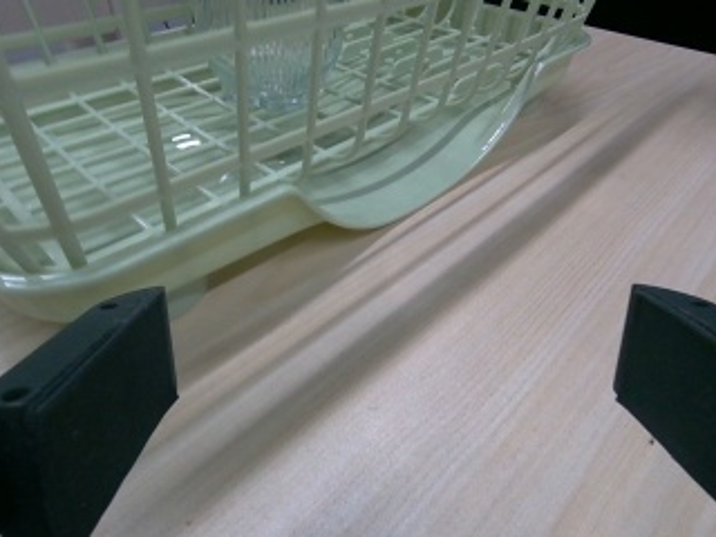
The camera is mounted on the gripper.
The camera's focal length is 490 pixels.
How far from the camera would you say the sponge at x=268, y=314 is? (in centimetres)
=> Sponge not visible.
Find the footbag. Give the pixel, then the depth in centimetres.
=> Footbag not visible.
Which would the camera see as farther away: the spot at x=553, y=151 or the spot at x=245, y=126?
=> The spot at x=553, y=151.
